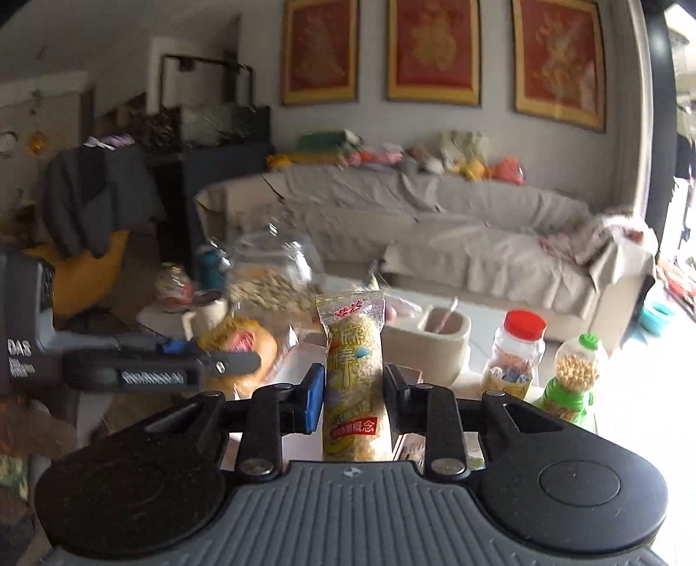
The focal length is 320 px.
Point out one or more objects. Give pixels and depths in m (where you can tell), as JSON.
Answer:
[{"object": "covered sofa", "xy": [479, 244], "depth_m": 1.496}, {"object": "long yellow snack bar packet", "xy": [355, 375], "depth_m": 0.126}, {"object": "red-lidded jar", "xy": [516, 353], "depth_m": 0.413}, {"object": "pale pink box", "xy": [300, 362]}, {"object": "bread", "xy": [248, 344], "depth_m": 0.242}, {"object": "green candy dispenser", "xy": [570, 379], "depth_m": 0.376}]

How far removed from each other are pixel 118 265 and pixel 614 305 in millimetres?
2618

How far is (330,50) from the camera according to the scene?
2027mm

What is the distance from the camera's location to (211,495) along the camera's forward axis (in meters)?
0.04

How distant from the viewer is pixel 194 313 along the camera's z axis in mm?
718

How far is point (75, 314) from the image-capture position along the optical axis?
1.24 meters

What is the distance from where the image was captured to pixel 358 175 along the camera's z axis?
2.16 metres

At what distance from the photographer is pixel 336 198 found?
7.435ft

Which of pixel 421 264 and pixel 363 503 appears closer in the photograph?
pixel 363 503

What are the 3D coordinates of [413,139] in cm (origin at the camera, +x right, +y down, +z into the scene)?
(42.5, -110.3, 208.9)

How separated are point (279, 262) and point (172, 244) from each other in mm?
1730

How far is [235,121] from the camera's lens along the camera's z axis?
85.95 inches

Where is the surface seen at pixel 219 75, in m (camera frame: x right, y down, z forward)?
(-1.282, -2.096, 2.396)

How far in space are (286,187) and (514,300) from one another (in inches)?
72.10

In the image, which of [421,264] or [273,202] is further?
[273,202]

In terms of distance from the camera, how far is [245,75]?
2.37 m

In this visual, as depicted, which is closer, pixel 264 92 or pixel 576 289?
pixel 576 289

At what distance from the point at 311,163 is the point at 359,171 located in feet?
1.38
